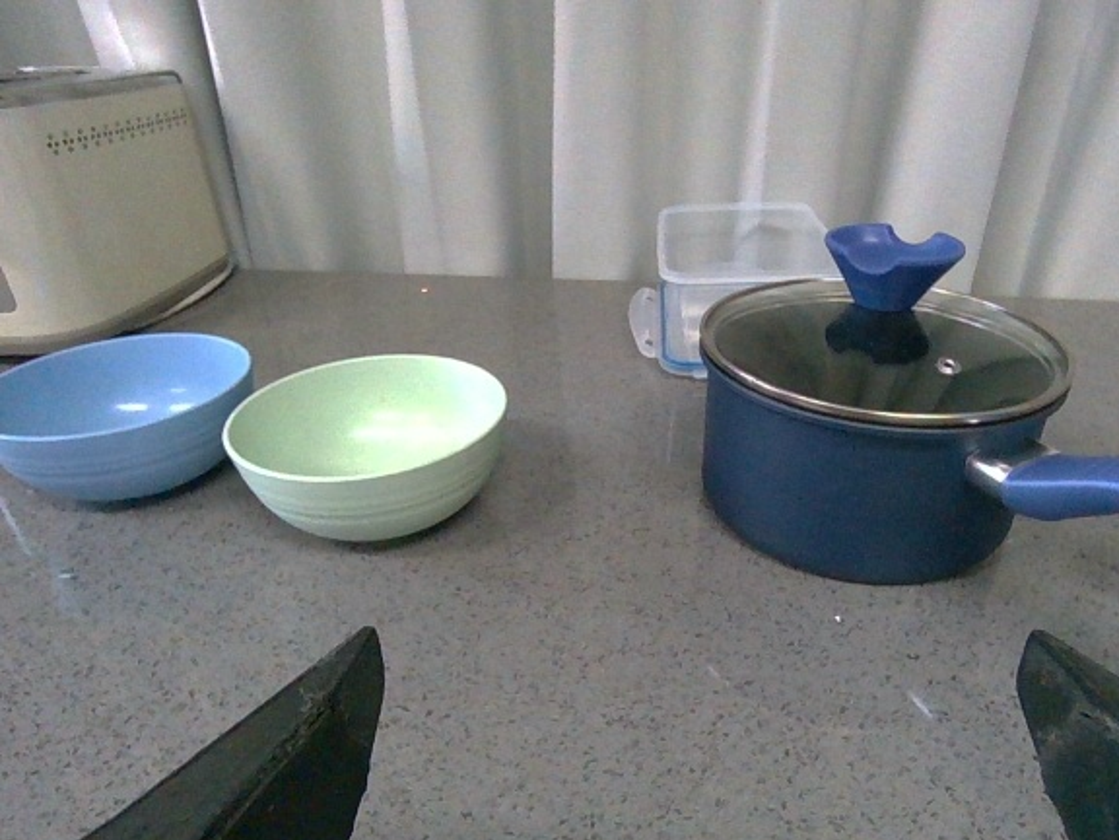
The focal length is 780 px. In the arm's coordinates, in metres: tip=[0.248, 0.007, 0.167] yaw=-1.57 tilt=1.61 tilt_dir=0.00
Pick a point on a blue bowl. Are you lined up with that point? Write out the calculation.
Blue bowl: at (70, 448)
Where the gripper would land, going straight down: below the image
Offset right in the image ≈ -0.274 m
Offset up in the image ≈ 0.251 m
Image right, in the arm's axes = (cos(yaw), sin(yaw)) = (cos(-1.57), sin(-1.57)) = (0.001, -1.000)
Image up, in the arm's axes = (-sin(yaw), cos(yaw)) = (1.000, 0.001)
Move = offset right × image right + offset up × image up = -0.274 × (0.001, -1.000) + 0.251 × (1.000, 0.001) = (0.251, 0.274) m
Goal = tip + move = (0.248, 0.007) + (0.251, 0.274) = (0.499, 0.281) m
Length of the move = √(0.251² + 0.274²) = 0.372 m
Lined up (within 0.02 m)? 0.372 ≥ 0.02, so no
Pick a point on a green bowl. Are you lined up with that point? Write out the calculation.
Green bowl: at (364, 448)
Where the gripper would land, going straight down: below the image
Offset right in the image ≈ -0.160 m
Offset up in the image ≈ 0.319 m
Image right, in the arm's axes = (cos(yaw), sin(yaw)) = (cos(-1.57), sin(-1.57)) = (0.001, -1.000)
Image up, in the arm's axes = (-sin(yaw), cos(yaw)) = (1.000, 0.001)
Move = offset right × image right + offset up × image up = -0.160 × (0.001, -1.000) + 0.319 × (1.000, 0.001) = (0.319, 0.160) m
Goal = tip + move = (0.248, 0.007) + (0.319, 0.160) = (0.567, 0.167) m
Length of the move = √(0.319² + 0.160²) = 0.357 m
Lined up (within 0.02 m)? 0.357 ≥ 0.02, so no
